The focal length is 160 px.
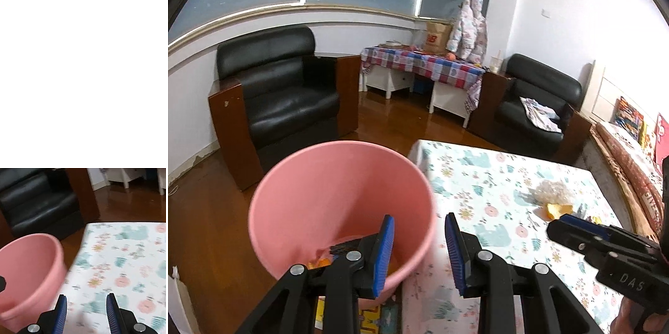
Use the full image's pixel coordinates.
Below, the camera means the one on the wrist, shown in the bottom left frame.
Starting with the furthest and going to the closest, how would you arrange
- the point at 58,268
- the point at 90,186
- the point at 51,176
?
the point at 51,176 > the point at 90,186 > the point at 58,268

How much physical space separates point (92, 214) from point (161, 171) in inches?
33.21

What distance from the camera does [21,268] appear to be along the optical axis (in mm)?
399

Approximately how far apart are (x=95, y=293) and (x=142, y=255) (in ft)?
0.35

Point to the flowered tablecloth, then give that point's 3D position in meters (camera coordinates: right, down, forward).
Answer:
(139,264), at (0.095, 0.023, 0.252)

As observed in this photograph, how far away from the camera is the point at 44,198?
1.25m

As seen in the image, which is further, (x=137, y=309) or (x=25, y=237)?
(x=25, y=237)

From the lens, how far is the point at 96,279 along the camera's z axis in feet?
0.84

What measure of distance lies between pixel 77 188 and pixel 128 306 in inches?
43.00

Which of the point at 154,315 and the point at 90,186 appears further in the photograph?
the point at 90,186

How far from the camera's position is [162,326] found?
0.541 ft

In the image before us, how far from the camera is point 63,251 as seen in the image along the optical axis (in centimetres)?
117.3

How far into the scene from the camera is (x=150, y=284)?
0.712 ft

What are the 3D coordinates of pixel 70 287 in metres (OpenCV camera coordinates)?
(-0.020, 0.059, 0.251)

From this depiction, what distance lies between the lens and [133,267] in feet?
0.83

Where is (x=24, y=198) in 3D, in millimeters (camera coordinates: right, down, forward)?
(-547, -489, 1347)

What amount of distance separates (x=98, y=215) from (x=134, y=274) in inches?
46.61

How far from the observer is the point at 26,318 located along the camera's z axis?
0.727 feet
